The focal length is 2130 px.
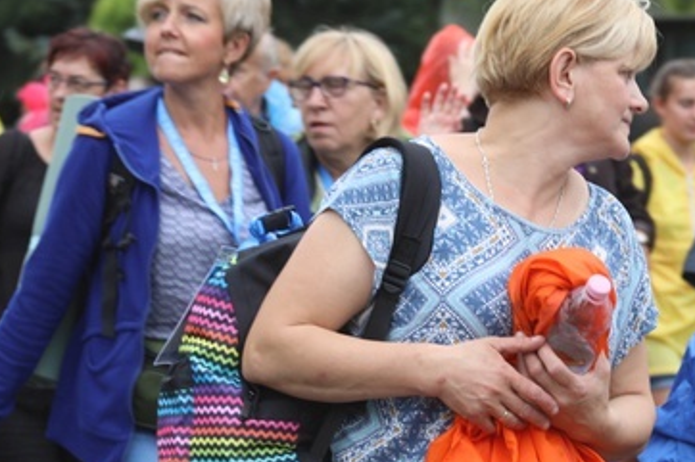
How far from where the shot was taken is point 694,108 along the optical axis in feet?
27.4

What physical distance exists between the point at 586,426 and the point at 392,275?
15.4 inches

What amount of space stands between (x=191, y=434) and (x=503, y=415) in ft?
1.85

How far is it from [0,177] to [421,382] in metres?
3.62

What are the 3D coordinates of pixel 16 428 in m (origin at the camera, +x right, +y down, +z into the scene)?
(-0.96, 0.57, 6.18)

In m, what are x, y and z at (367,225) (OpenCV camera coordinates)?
(0.03, -0.01, 3.39)

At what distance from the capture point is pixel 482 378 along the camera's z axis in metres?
3.26

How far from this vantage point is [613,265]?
361 centimetres

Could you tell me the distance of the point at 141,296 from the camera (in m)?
4.91

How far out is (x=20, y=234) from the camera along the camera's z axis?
22.2 feet

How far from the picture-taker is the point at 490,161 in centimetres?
353

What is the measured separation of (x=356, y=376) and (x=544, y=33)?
0.64 metres

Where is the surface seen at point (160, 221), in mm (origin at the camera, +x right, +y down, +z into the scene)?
(-433, -22, 4953)

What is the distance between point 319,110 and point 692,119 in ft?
8.52

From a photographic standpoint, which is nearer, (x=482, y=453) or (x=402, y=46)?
(x=482, y=453)

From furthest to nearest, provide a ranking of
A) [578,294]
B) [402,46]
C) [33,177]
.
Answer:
[402,46] > [33,177] > [578,294]

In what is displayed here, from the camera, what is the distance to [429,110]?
776 cm

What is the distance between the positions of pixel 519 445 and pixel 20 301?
190 centimetres

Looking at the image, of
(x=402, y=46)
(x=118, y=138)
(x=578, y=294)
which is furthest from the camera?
(x=402, y=46)

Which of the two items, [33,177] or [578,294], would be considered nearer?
[578,294]

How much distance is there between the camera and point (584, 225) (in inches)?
141

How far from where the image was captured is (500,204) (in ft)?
11.4
